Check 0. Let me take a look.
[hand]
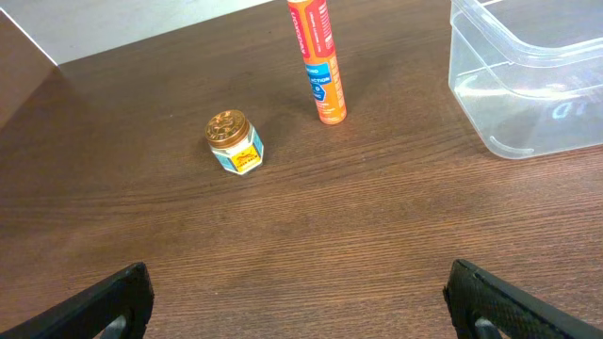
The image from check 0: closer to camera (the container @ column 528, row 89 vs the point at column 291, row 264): the container @ column 528, row 89
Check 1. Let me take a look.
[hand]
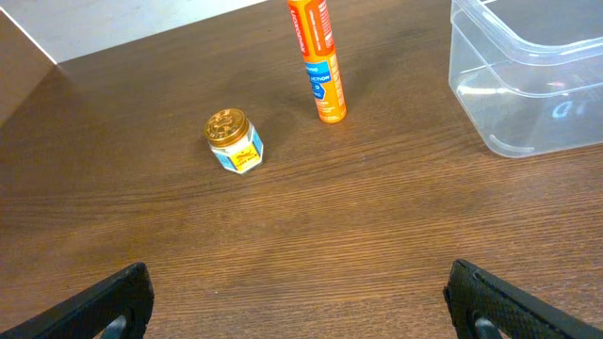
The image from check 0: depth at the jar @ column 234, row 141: 26 cm
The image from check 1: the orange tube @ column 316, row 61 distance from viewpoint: 25 cm
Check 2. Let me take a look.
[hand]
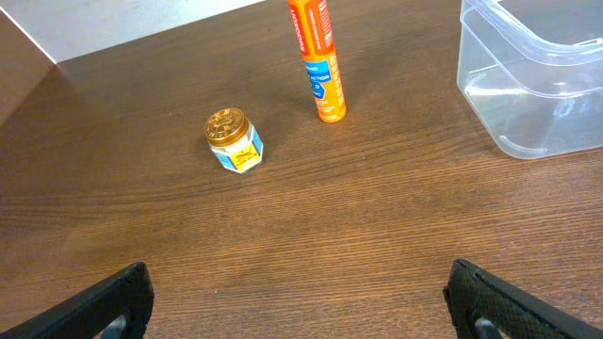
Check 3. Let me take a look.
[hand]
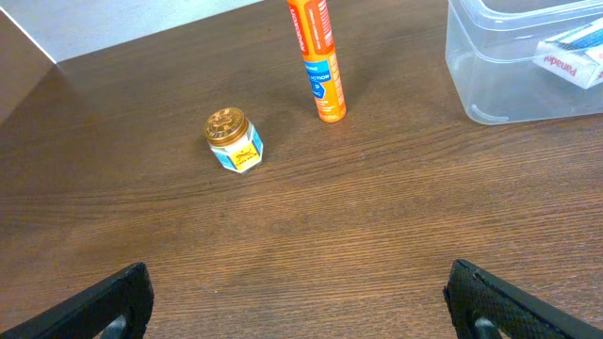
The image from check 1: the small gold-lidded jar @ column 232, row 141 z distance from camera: 26 cm
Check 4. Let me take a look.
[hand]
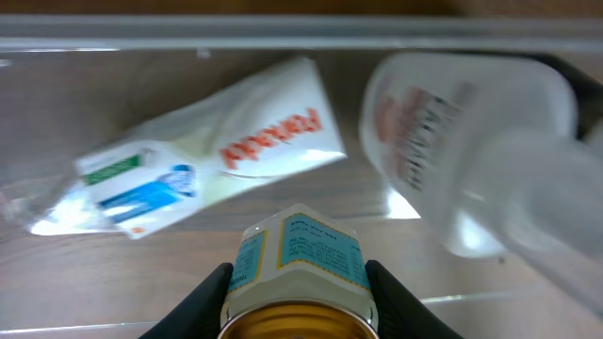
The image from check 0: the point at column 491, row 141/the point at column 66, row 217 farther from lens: the point at column 66, row 217
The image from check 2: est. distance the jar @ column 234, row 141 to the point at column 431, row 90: 20 cm
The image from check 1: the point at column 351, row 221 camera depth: 23 cm
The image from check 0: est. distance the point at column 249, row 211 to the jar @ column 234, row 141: 6 cm
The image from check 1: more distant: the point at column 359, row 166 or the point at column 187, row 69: the point at column 187, row 69
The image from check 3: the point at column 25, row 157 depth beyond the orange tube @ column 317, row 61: 17 cm
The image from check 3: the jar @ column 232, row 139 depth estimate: 26 cm
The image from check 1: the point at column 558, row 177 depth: 21 cm
